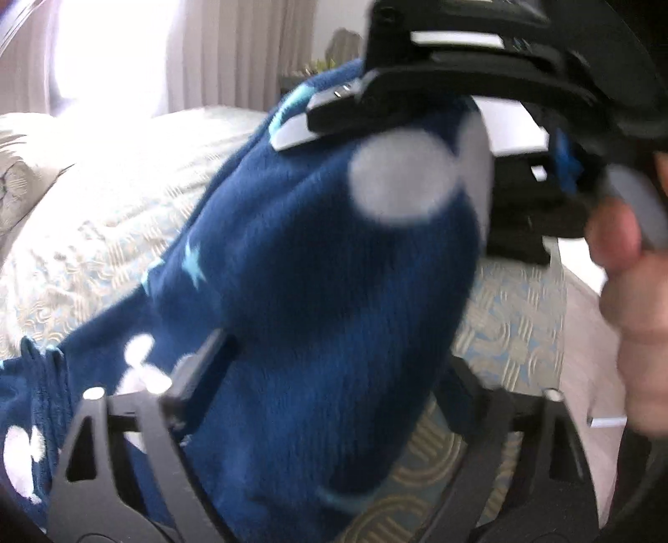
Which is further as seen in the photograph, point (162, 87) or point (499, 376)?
point (162, 87)

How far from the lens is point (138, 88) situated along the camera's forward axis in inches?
52.34

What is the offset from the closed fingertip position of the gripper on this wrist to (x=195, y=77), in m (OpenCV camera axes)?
(-1.074, -1.616, 1.398)

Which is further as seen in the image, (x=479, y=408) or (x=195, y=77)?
(x=195, y=77)

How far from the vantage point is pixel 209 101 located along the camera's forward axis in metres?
1.764

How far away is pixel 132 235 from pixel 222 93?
2178 millimetres

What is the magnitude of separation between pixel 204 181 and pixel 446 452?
58.8 centimetres

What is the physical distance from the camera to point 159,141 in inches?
30.37

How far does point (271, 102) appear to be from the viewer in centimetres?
222.3

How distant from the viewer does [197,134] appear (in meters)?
0.808

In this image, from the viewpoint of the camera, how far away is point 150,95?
1.352 meters

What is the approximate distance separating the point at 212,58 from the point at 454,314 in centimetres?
250.5

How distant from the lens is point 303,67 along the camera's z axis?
220.7 centimetres

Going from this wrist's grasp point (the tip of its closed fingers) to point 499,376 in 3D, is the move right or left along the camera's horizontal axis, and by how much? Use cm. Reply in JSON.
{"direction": "right", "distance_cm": 17.0}

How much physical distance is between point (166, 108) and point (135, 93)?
1.233 ft

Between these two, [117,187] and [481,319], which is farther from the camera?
[117,187]

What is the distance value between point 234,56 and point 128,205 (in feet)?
7.146

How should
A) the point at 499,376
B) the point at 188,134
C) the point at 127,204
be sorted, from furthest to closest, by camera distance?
1. the point at 188,134
2. the point at 127,204
3. the point at 499,376

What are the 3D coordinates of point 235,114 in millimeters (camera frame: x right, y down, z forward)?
(-466, -801, 1135)

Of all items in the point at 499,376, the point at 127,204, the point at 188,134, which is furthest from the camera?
the point at 188,134

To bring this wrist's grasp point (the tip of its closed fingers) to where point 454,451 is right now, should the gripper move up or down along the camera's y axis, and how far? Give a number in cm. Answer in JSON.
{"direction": "down", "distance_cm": 11.5}

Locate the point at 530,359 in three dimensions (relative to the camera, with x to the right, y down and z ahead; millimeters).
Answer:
(227, 103, 200)

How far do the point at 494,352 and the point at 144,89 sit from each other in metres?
2.507

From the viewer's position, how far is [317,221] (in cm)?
9.0

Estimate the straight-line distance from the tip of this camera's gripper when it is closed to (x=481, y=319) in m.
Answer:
0.210

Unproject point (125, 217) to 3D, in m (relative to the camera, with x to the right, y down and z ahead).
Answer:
(-0.381, -0.093, 0.382)

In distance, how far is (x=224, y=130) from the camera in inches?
33.43
